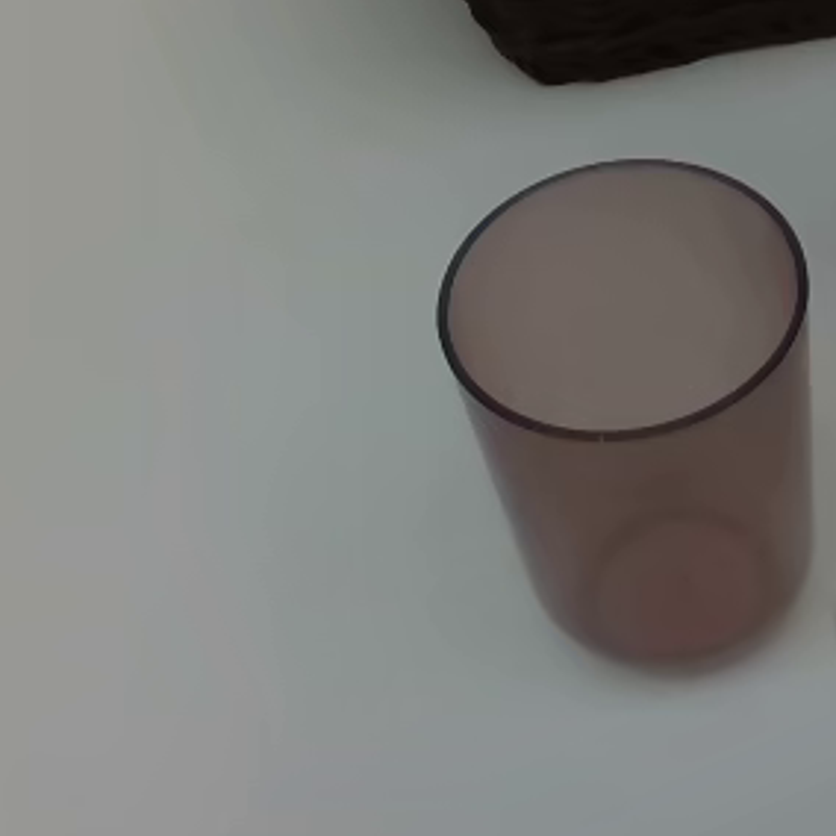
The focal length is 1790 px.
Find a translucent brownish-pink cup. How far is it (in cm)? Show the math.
Location: (625, 301)
Edge pixels: (470, 414), (809, 410)
Size in pixels = sqrt((809 - 470)**2 + (414 - 410)**2) = 339 px
Physical size ~ 6.7 cm
Distance from the camera = focal length * physical size / size in pixels = 1790 * 6.7 / 339 = 35.4 cm
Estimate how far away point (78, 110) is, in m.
0.526
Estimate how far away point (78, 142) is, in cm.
51.8
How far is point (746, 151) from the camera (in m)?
0.506
